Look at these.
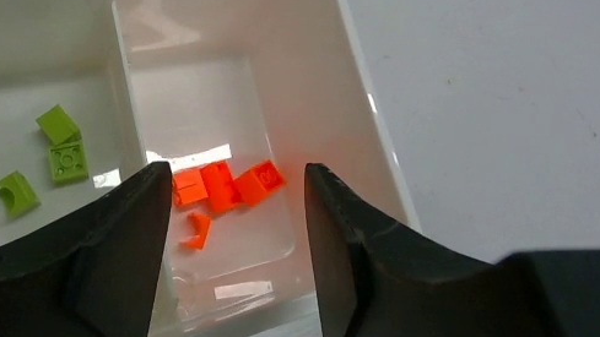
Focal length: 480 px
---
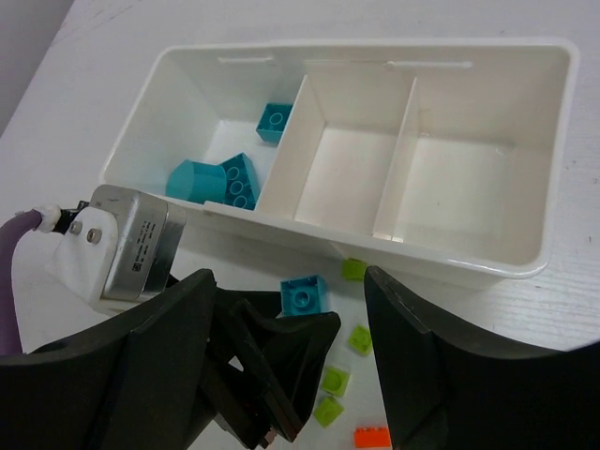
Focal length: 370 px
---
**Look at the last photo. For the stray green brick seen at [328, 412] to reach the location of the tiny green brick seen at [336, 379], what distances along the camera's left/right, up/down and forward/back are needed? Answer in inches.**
right 0.2; up 0.8; forward 0.3

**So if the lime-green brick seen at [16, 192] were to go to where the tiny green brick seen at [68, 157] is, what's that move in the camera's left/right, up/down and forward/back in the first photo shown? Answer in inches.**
right 0.7; up 0.6; forward 0.6

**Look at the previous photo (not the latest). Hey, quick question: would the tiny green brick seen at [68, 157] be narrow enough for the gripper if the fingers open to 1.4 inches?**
yes

